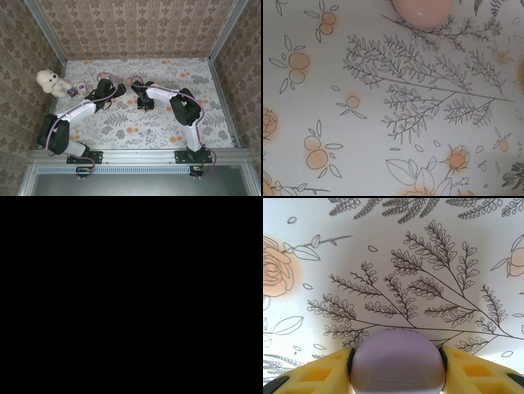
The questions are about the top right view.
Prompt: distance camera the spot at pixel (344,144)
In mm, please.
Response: I'd estimate 215 mm.

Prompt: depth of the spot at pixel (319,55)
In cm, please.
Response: 21.8 cm, roughly.

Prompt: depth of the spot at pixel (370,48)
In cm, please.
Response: Around 23.6 cm.

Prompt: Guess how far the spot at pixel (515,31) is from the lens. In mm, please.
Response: Looks like 309 mm.

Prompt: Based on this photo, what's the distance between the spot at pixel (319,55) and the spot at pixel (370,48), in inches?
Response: Roughly 1.5 in.

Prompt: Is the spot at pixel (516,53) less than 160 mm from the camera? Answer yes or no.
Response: no

